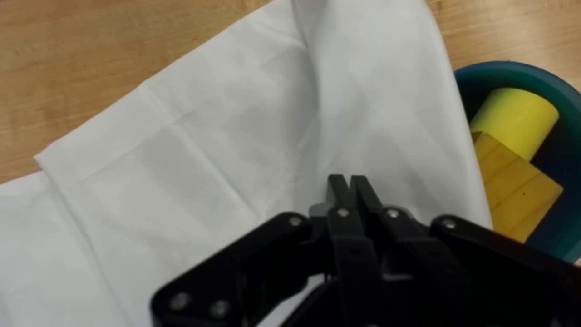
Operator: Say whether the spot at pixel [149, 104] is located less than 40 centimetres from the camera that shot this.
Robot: yep
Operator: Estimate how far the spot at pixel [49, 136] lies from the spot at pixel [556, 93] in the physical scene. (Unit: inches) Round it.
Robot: Just about 12 inches.
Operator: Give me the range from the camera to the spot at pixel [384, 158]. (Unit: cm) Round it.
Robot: 16 centimetres or so.
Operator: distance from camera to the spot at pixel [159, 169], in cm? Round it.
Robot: It's 23 centimetres away.
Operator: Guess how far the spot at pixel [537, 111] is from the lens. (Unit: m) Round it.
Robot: About 0.18 metres from the camera.
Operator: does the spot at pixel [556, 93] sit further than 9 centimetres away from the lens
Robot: yep
